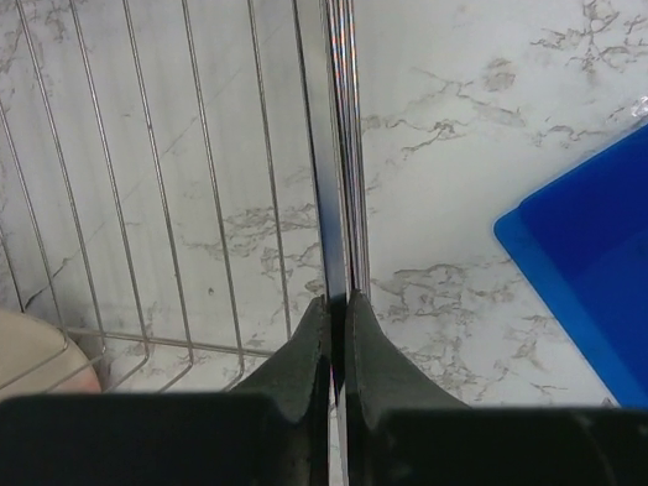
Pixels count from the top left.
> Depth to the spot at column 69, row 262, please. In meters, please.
0.314 meters
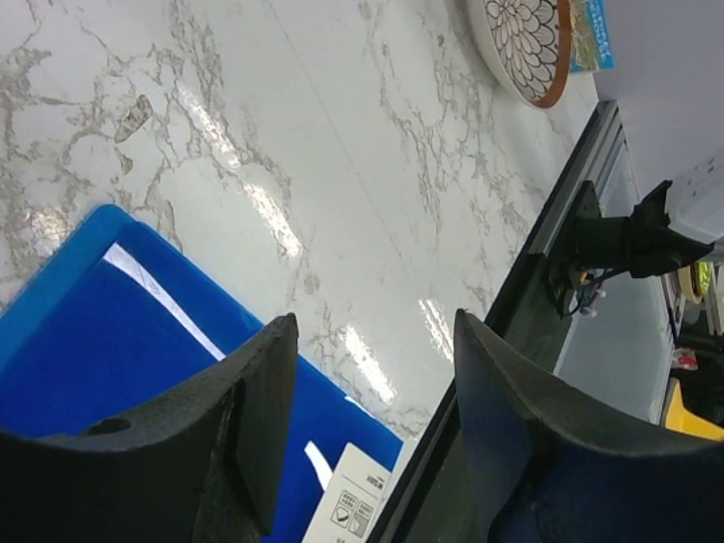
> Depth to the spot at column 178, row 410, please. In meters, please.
0.082 meters
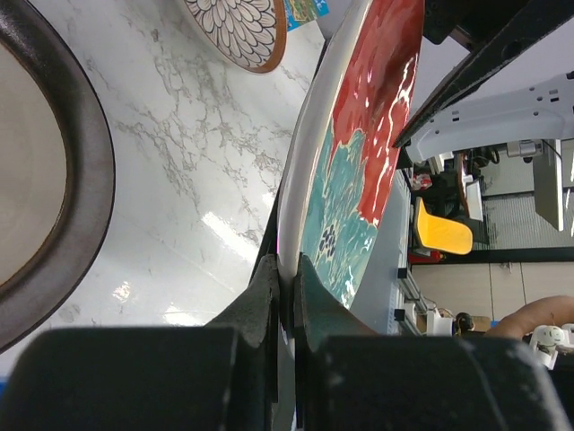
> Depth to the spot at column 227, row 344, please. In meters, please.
0.036 meters
